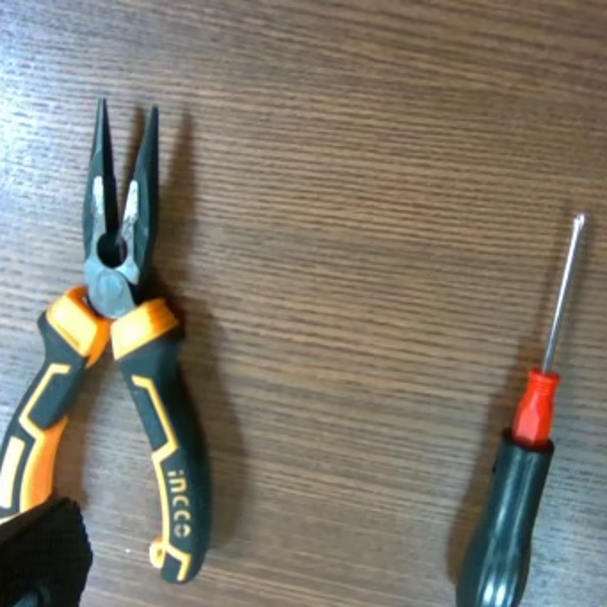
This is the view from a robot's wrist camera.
Input: Reading the picture downward from its upper edge, which comes last, the thin metal shaft located at (581, 219) or the orange-and-black pliers located at (98, 314)?
Output: the orange-and-black pliers
Input: Which side of the image, right or left, is nearer to the screwdriver located at (493, 566)?
Output: right
Input: If the robot exchanged the positions of the orange-and-black pliers located at (98, 314) and the thin metal shaft located at (581, 219), would the thin metal shaft located at (581, 219) appear on the right or left of the orange-and-black pliers located at (98, 314)?
Output: left
Input: Is the thin metal shaft located at (581, 219) inside a full-height crop that spans from the image's right edge to the gripper?
Output: yes
Input: Reading the picture downward from its upper edge, which comes last, the screwdriver located at (493, 566) or the orange-and-black pliers located at (98, 314)?
Output: the screwdriver
Input: Would the orange-and-black pliers located at (98, 314) have to shift left in the image to move horizontally toward the screwdriver located at (493, 566)?
Output: no
